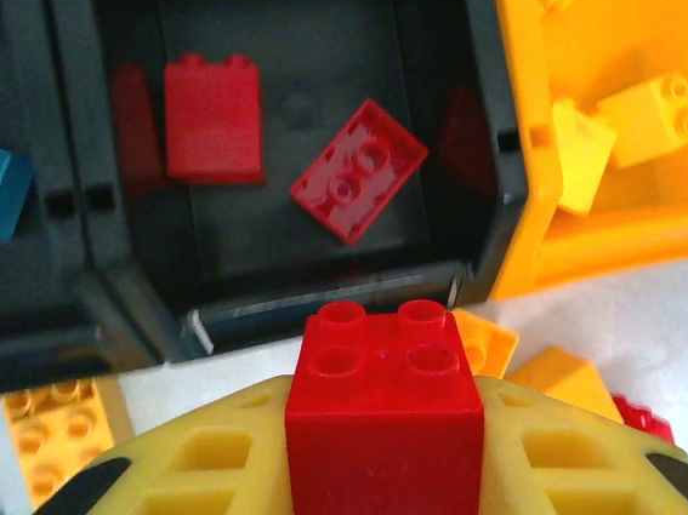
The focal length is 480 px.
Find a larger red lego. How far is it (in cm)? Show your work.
Location: (384, 408)
Edge pixels: (286, 407), (482, 407)
Apparent size = 482 − 286 = 196 px
Physical size ≈ 2.8 cm
Distance = focal length × physical size ÷ apparent size = 480 × 2.8 ÷ 196 = 6.9 cm
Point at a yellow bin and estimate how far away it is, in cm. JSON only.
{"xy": [683, 3], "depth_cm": 20.6}
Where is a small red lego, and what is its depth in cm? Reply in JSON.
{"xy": [637, 417], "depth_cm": 20.7}
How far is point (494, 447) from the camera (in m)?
0.07
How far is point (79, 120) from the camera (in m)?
0.12
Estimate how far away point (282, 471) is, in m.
0.06
